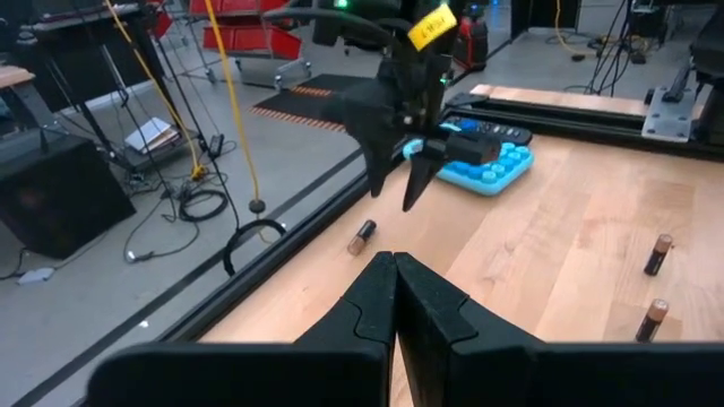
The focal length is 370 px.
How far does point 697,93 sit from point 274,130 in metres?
2.661

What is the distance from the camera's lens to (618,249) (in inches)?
14.34

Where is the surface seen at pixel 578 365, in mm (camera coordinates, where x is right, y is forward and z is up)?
(20, 35, -15)

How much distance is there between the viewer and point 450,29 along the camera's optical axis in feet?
1.019

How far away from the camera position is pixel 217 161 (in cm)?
260.6

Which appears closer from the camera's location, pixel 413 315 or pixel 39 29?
pixel 413 315

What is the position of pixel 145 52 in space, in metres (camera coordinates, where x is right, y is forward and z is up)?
(-1.394, 2.302, 0.983)

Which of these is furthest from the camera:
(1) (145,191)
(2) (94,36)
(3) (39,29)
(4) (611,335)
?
(1) (145,191)

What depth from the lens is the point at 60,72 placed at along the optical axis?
213.4 centimetres

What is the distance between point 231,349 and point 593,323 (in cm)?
34.9

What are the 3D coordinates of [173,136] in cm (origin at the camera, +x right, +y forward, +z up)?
(-137.0, 260.8, 50.9)

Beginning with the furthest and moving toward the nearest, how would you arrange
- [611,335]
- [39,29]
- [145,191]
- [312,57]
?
1. [312,57]
2. [145,191]
3. [39,29]
4. [611,335]

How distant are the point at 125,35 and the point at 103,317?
155.2 cm

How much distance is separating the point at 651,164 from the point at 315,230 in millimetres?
437

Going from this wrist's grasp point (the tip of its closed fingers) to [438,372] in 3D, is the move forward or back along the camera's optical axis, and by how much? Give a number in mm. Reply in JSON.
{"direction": "back", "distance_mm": 43}

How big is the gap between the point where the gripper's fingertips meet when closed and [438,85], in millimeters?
259

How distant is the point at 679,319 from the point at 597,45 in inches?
158.09

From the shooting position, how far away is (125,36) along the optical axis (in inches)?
81.43

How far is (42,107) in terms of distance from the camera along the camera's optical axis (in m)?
2.020

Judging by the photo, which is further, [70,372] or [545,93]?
[70,372]

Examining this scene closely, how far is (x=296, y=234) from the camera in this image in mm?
425

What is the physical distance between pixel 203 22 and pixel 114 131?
80.95 inches

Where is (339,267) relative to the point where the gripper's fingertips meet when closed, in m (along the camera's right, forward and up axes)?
(-0.037, 0.289, -0.046)

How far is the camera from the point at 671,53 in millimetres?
3136

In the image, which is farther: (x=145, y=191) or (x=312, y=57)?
(x=312, y=57)

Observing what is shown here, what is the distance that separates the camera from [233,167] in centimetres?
248.7

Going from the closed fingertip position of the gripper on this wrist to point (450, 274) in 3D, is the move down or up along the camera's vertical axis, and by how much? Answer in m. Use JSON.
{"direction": "down", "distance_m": 0.048}
